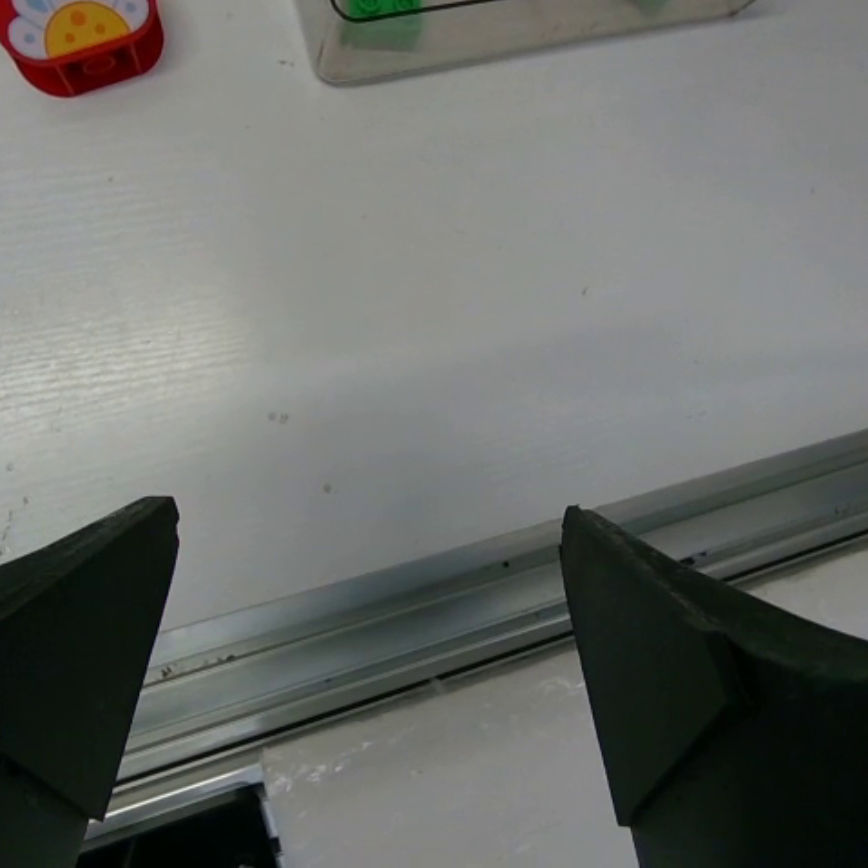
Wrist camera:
Question: How much lateral travel brings the tool tip in line with the green lego at x=399, y=33, in mm?
Answer: Right 7mm.

